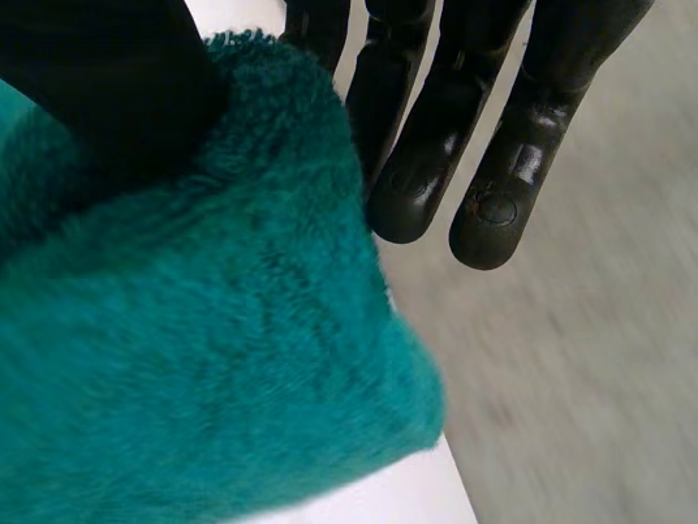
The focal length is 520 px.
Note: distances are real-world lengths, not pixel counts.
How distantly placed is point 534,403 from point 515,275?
0.15 m

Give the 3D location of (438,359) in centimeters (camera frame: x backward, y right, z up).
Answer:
(-63.8, 10.9, -11.9)

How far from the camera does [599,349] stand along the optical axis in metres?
0.57

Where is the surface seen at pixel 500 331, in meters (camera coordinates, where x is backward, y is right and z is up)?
(-0.610, 0.177, -0.081)

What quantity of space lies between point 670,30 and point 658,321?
0.31 metres

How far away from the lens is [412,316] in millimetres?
657

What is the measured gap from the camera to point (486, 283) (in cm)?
62.2

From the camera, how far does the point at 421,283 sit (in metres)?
0.66

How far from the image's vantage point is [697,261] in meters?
0.54

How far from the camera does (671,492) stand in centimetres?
52.9

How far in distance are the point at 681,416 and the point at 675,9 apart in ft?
1.41

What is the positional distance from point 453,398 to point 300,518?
0.999ft

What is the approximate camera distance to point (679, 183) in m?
0.55

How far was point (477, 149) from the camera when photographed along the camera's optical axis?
0.64 meters
